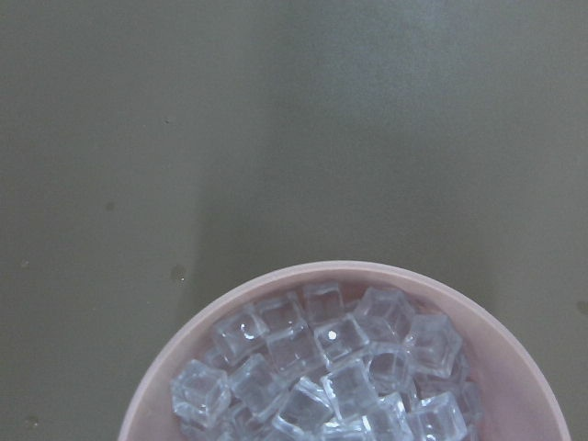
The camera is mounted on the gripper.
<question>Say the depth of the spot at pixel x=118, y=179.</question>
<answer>29.1 centimeters or so.</answer>
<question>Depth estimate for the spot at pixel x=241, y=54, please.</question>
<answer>I'd estimate 29.6 centimeters.</answer>
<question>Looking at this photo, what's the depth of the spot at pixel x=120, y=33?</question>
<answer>It's about 29.6 centimeters away.</answer>
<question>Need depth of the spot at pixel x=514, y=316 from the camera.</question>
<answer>Somewhere near 28.6 centimeters.</answer>
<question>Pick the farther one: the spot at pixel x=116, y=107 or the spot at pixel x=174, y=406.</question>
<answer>The spot at pixel x=116, y=107 is further.</answer>
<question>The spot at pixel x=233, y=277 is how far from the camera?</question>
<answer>Depth: 28.8 centimeters.</answer>
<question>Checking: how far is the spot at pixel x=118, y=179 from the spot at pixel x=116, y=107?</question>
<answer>They're about 5.1 centimeters apart.</answer>
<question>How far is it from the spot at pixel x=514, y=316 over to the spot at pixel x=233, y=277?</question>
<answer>I'd say 19.1 centimeters.</answer>
